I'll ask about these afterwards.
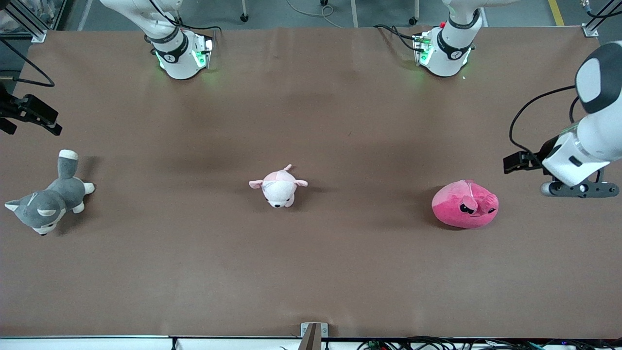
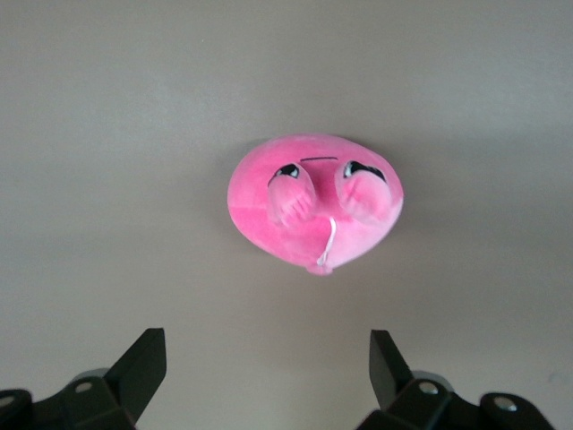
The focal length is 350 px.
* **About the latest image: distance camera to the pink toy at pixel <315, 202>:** 28 cm.
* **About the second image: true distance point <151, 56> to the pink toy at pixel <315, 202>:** 30 cm.
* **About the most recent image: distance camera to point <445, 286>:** 48 cm.
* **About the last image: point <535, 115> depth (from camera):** 42 cm.
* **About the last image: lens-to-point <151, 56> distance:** 42 cm.
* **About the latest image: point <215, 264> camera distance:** 48 cm.
